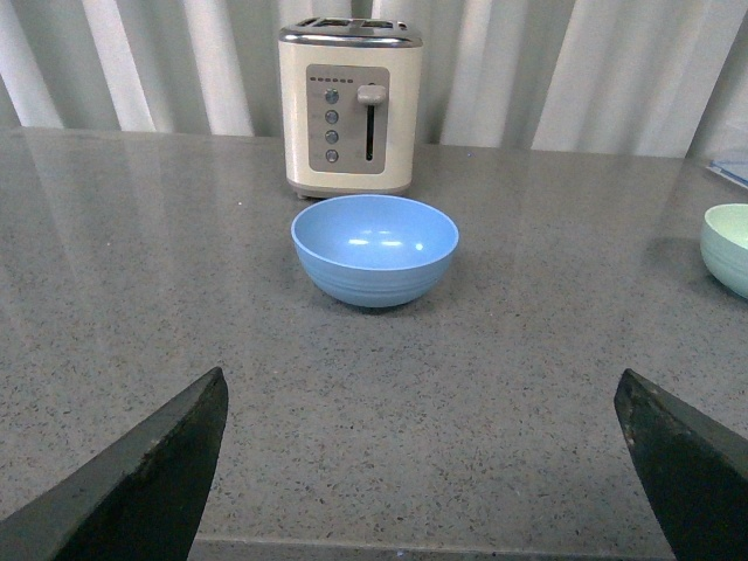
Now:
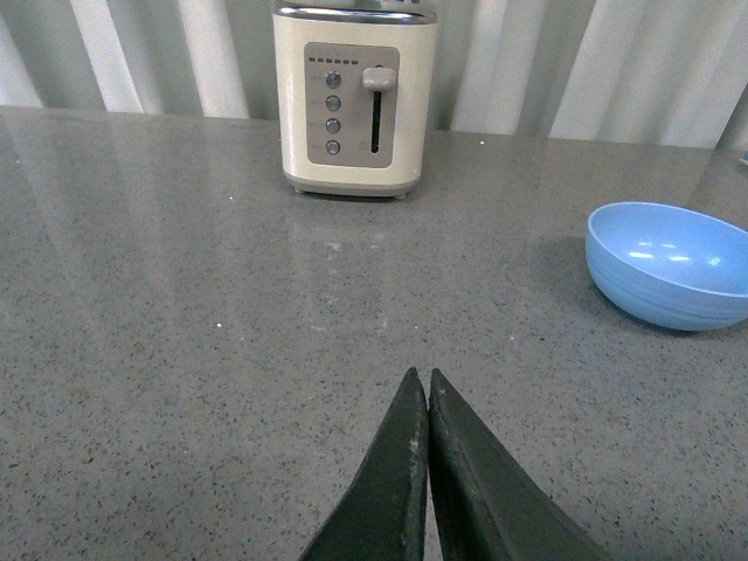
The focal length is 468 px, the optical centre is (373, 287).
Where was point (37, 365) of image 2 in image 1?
[78, 338]
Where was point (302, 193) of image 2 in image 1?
[304, 198]
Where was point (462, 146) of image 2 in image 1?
[450, 158]
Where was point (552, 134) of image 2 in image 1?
[533, 147]
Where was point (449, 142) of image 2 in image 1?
[439, 154]
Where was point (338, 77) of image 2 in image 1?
[336, 94]
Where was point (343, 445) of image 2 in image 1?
[343, 397]
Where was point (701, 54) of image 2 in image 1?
[666, 73]
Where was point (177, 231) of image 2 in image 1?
[192, 232]
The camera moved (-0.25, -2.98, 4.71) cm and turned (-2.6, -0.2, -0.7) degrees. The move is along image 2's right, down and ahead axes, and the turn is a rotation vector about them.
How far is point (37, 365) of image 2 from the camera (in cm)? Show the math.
Same point in image 1: (78, 338)
Lens distortion: small
Without the rotation = (78, 338) rotated by (2.6, 0.2, 0.7) degrees = (81, 313)
Shift in y = 313 - 365 = -52 px
Pixels from centre = 313 - 287 = 26 px
Depth = (focal length · move down - pixels from centre · move ahead) / shift = (468 · (-2.98) - 26 · 4.71) / (-52) = (-1394.64 - 122.46) / (-52) = -1517.1 / (-52) = 29.2 cm
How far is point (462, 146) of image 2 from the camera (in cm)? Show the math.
Same point in image 1: (450, 158)
Lens distortion: small
Without the rotation = (450, 158) rotated by (2.6, 0.2, 0.7) degrees = (454, 136)
Shift in y = 136 - 146 = -10 px
Pixels from centre = 136 - 287 = -151 px
Depth = (focal length · move down - pixels from centre · move ahead) / shift = (468 · (-2.98) - (-151) · 4.71) / (-10) = (-1394.64 - (-711.21)) / (-10) = -683.43 / (-10) = 68.3 cm
